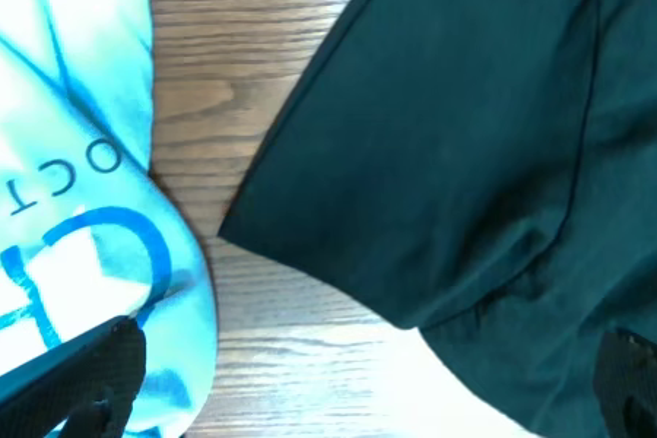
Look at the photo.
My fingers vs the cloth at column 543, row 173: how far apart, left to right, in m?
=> It's 0.077 meters to the right.
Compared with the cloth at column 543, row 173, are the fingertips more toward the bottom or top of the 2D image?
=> The fingertips are nearer the bottom of the 2D image than the cloth at column 543, row 173.
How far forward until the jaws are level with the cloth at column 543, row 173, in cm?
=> 11.9 centimeters ahead.
